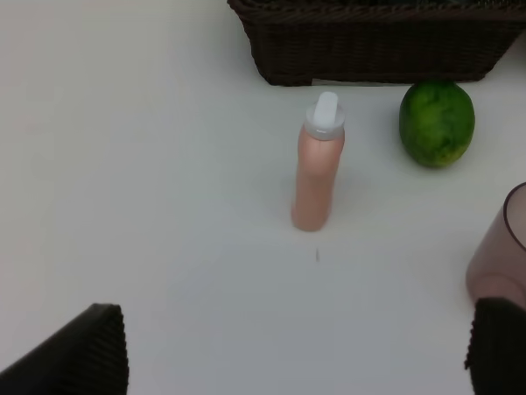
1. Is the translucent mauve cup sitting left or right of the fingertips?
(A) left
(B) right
(B)
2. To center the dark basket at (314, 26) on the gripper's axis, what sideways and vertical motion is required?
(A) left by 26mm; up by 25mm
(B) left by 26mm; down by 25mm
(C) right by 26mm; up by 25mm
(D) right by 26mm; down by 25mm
(C)
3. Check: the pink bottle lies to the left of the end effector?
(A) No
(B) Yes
(A)
